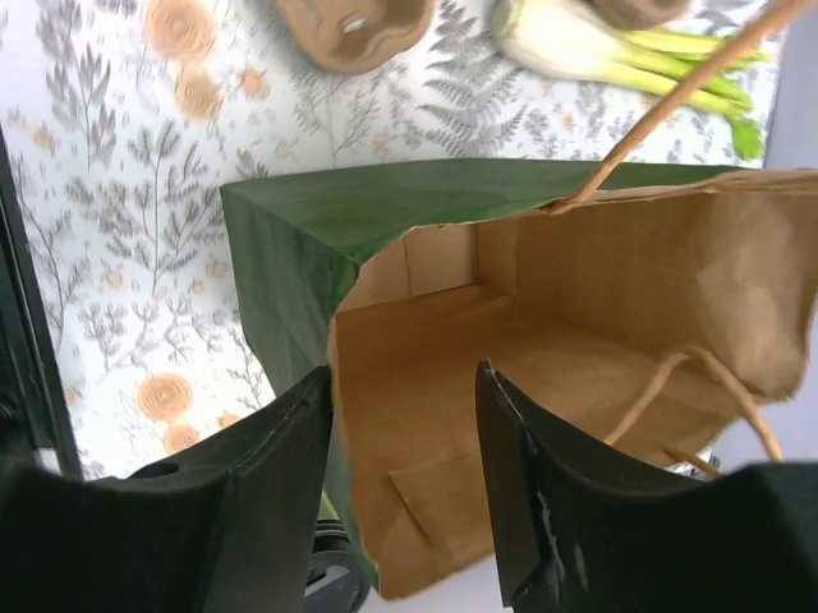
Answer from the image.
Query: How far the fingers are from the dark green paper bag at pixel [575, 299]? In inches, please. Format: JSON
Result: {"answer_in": 8.4}
